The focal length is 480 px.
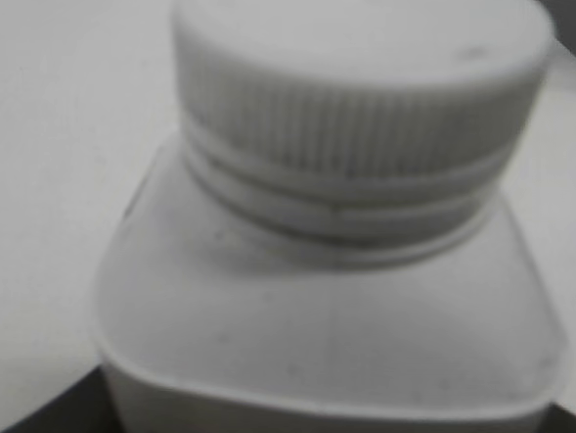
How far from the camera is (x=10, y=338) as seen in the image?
16.2cm

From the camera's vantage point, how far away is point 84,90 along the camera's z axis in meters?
0.294

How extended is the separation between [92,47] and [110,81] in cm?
5.8

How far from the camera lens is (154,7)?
16.12 inches

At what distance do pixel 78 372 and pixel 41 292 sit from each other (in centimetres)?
3.9

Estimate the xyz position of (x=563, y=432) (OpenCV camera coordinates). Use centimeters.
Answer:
(4.0, 3.2, 7.3)

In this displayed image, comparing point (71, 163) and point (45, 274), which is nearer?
point (45, 274)

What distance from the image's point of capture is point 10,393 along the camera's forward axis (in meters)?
0.147

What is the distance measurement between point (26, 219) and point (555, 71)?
1.157 feet

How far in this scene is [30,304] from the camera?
17.2cm

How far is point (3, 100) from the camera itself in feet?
0.912

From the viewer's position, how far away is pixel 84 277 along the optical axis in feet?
0.601

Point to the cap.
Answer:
(360,85)

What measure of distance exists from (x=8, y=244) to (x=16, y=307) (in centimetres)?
3.4

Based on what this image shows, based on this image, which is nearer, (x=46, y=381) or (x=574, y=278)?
(x=46, y=381)

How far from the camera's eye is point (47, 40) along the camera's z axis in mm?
346

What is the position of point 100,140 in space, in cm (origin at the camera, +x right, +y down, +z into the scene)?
(-9.9, -4.0, 25.3)

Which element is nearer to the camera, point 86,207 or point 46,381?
point 46,381
